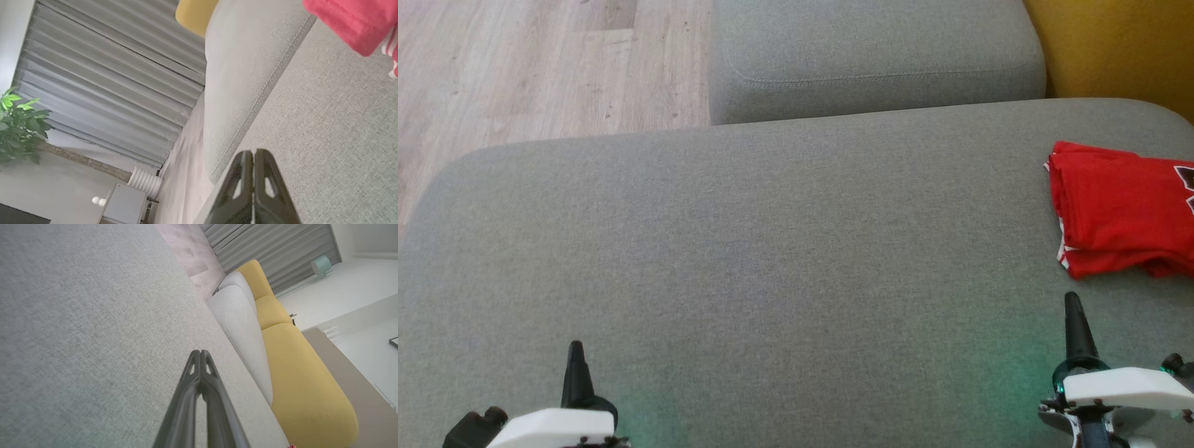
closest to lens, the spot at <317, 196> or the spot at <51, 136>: The spot at <317, 196>.
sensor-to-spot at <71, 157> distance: 3.6 metres.
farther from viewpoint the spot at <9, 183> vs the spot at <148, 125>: The spot at <148, 125>.
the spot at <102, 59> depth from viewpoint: 3.8 metres.
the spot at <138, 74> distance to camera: 3.9 metres.
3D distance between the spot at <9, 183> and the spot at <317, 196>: 3.6 metres.
